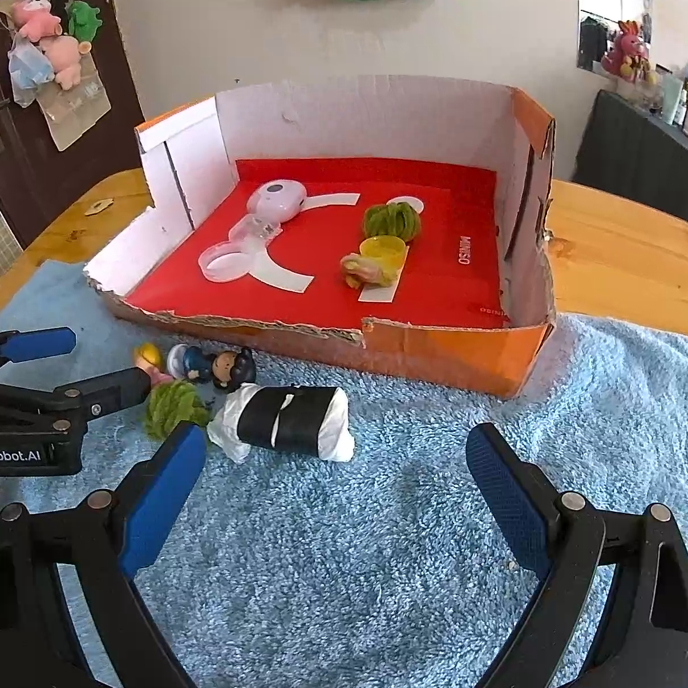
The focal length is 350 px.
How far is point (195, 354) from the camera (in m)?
0.181
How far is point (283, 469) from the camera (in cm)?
14.8
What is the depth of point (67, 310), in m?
0.251
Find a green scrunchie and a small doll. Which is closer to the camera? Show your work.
Green scrunchie: at (395, 218), depth ~ 22.7 cm
Small doll: at (227, 370), depth ~ 16.9 cm
Depths: 16.9 < 22.7
Closer: small doll
